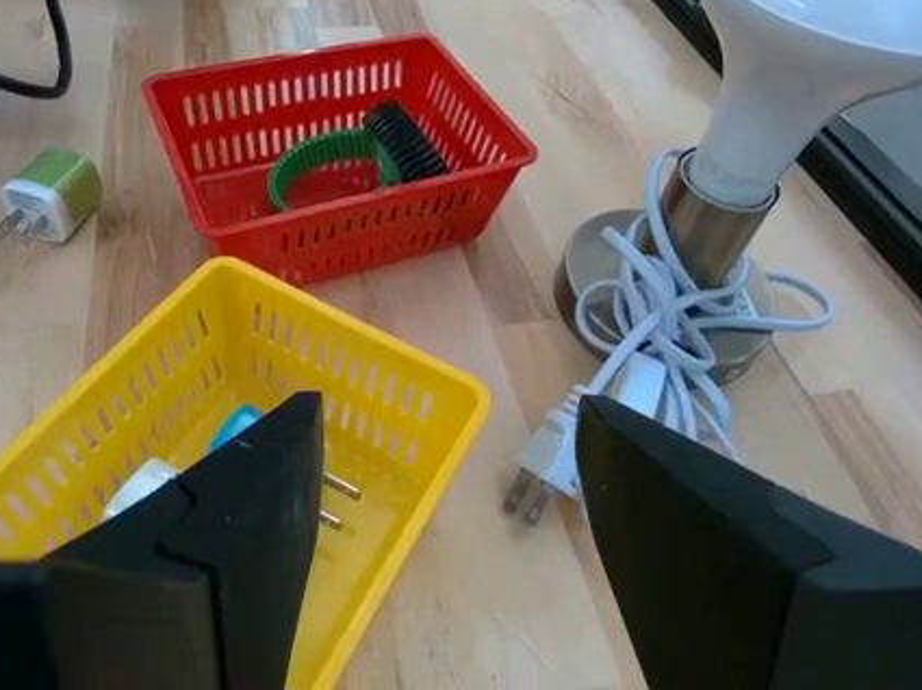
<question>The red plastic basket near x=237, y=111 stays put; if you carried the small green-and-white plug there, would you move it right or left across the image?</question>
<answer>right</answer>
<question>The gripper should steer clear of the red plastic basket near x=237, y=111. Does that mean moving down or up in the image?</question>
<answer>down</answer>
